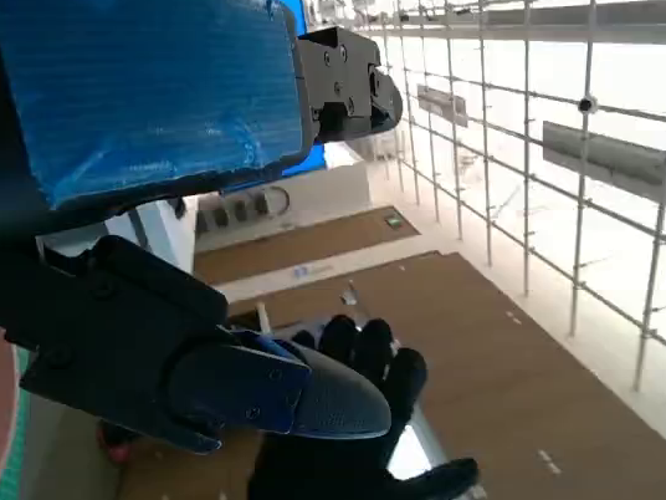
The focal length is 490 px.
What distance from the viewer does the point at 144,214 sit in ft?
4.02

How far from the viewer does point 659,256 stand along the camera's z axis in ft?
9.85

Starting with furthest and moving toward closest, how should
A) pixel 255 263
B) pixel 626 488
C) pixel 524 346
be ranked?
pixel 255 263, pixel 524 346, pixel 626 488

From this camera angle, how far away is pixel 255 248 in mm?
4877

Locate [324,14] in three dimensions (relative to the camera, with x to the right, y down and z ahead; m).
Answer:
(-0.087, -2.449, 5.063)

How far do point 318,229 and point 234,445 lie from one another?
2767 mm

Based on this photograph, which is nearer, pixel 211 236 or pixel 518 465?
pixel 518 465

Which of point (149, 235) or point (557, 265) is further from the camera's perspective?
point (557, 265)

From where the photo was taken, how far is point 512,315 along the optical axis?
3334 mm

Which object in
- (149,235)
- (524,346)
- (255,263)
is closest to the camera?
(149,235)

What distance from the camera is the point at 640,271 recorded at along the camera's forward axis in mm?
3152

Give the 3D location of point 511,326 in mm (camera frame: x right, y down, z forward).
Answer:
(1166, 502, 3235)

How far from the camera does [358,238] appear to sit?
4.77m

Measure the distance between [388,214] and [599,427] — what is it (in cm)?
298.2

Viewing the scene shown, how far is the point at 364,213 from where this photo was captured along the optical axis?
5.17 meters

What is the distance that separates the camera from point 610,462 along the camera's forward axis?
7.641ft

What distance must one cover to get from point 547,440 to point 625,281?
1.40m

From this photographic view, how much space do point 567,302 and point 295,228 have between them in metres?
2.64

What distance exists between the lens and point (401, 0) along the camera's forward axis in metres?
4.85

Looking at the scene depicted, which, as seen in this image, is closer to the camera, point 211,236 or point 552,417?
point 552,417

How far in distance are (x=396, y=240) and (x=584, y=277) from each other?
5.321ft

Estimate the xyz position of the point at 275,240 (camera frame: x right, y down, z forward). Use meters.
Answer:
(-0.590, -0.093, 4.942)

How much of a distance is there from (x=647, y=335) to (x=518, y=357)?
2.936ft
